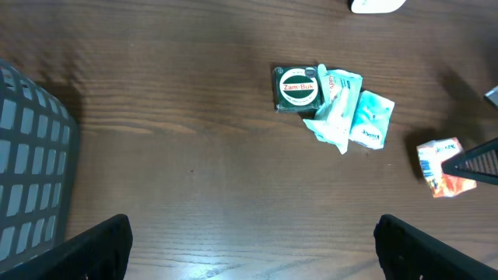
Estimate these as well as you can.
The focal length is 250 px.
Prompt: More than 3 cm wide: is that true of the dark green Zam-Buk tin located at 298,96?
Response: yes

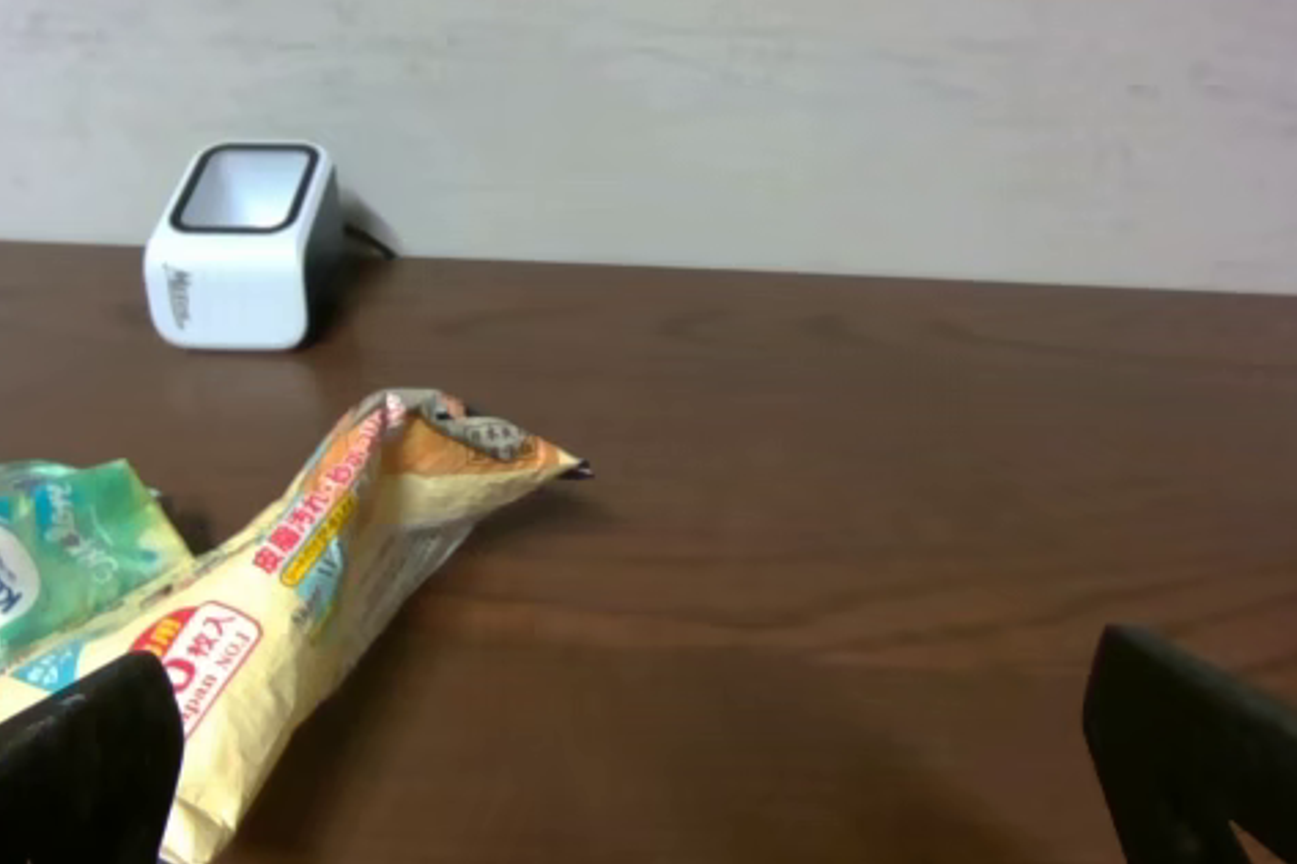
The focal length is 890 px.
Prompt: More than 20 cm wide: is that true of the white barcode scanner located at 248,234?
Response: no

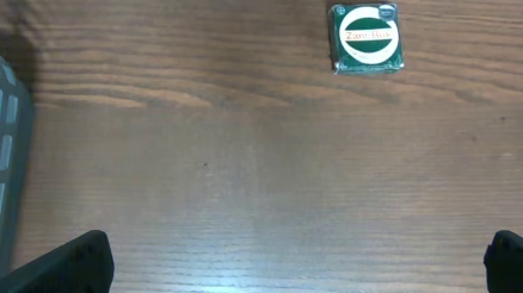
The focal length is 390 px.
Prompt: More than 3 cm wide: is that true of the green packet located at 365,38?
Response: yes

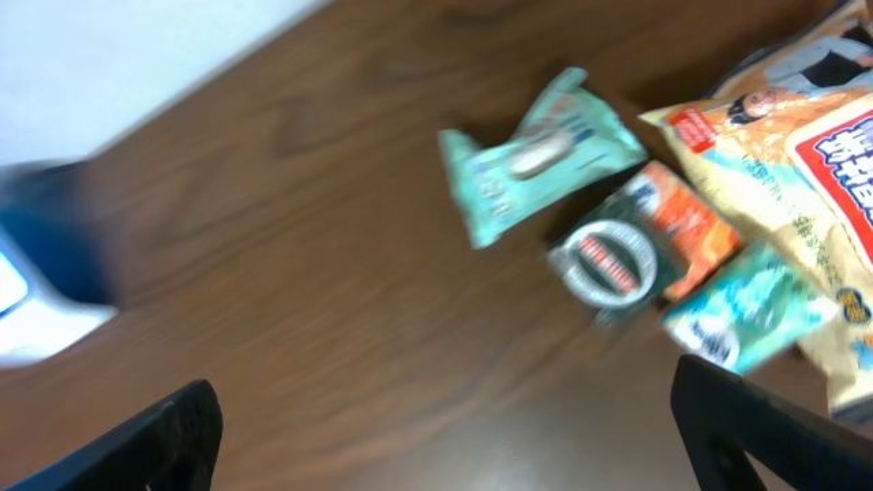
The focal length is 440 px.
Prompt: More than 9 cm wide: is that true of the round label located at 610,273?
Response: no

